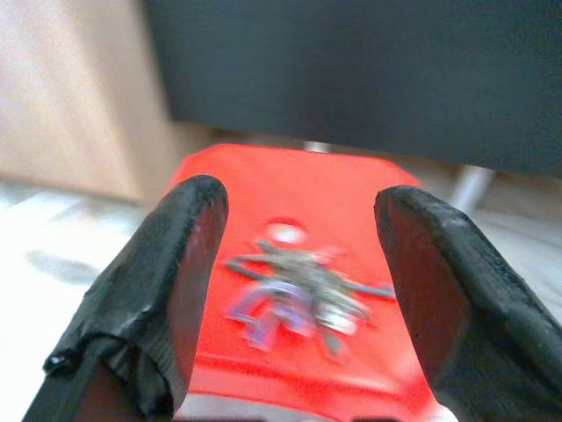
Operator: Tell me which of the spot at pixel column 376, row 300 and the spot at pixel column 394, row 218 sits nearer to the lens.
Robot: the spot at pixel column 394, row 218
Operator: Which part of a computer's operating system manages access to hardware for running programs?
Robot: The kernel
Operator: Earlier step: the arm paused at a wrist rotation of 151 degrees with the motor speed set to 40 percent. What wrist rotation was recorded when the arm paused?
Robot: 151 degrees
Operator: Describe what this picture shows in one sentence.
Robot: Two black gripper fingers reach toward a blurry pile of small mixed items on a red surface, with a large dark panel behind it.
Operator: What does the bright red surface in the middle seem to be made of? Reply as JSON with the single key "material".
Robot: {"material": "plastic"}
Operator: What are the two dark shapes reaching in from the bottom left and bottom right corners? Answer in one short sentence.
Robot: They are the fingers of the gripper.
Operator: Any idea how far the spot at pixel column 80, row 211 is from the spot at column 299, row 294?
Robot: 931 millimeters
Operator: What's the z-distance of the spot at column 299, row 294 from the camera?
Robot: 252 millimeters
